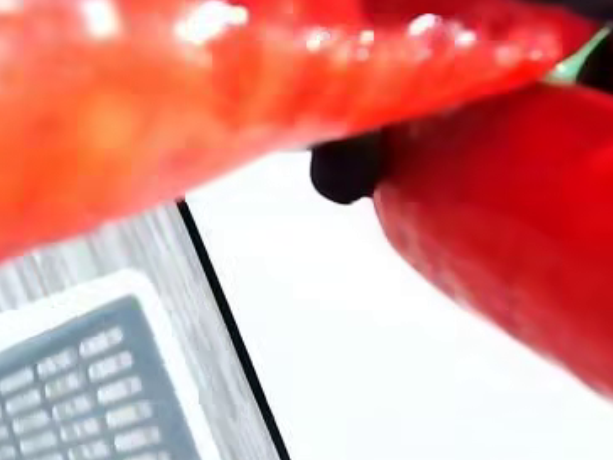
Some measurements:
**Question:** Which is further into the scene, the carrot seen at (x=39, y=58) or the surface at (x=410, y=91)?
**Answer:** the surface at (x=410, y=91)

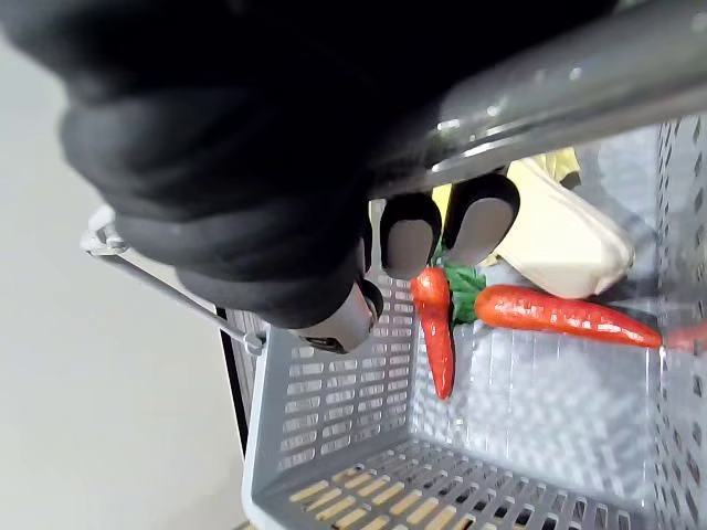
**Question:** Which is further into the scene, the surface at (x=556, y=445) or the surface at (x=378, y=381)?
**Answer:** the surface at (x=378, y=381)

